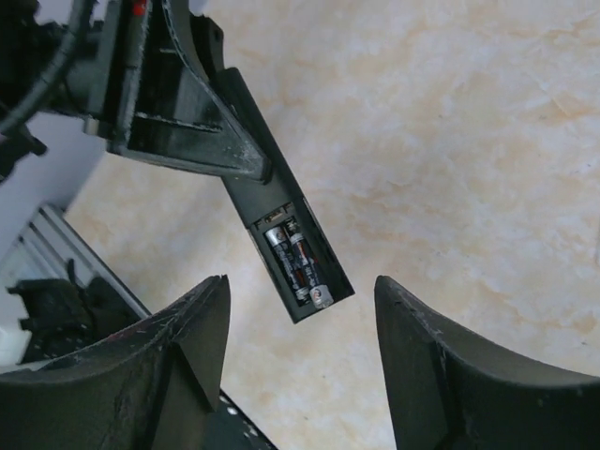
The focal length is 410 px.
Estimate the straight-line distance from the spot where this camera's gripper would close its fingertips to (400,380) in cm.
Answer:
5.5

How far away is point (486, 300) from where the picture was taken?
14.97 inches

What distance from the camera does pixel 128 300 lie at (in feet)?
1.853

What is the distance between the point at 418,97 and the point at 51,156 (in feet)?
1.941

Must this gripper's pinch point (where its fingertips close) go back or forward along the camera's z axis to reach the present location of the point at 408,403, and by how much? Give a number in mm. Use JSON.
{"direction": "back", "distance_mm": 52}

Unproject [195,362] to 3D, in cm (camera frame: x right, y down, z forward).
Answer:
(-2.6, 3.4, 10.1)

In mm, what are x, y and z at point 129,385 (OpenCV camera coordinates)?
(-27, 26, 66)

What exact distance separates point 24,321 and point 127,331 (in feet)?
1.297

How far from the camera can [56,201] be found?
28.36 inches

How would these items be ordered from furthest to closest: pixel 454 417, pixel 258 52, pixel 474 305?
pixel 258 52, pixel 474 305, pixel 454 417

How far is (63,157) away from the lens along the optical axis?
27.36 inches

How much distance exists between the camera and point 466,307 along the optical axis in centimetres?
38.6

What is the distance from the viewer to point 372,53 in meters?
0.508

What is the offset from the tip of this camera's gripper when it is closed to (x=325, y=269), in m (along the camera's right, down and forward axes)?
(0.014, 0.003, 0.070)

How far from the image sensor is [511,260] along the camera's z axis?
38.0 centimetres

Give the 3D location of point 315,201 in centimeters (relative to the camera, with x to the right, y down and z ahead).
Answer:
(1.9, -2.8, 48.5)

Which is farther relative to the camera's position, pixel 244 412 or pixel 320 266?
pixel 244 412

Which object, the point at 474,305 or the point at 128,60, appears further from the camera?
the point at 474,305

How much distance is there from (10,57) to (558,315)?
456 mm

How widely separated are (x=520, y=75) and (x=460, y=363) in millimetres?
448

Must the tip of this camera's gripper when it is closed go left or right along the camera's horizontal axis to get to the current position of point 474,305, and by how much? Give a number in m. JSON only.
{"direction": "right", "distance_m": 0.168}

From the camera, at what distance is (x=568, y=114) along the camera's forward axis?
393 millimetres

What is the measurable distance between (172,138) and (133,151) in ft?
0.071

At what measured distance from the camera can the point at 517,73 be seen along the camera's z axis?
0.426 meters

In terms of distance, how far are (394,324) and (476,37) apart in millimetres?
456

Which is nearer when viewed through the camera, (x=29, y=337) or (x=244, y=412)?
(x=29, y=337)

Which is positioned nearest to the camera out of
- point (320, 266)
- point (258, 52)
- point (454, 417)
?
point (454, 417)
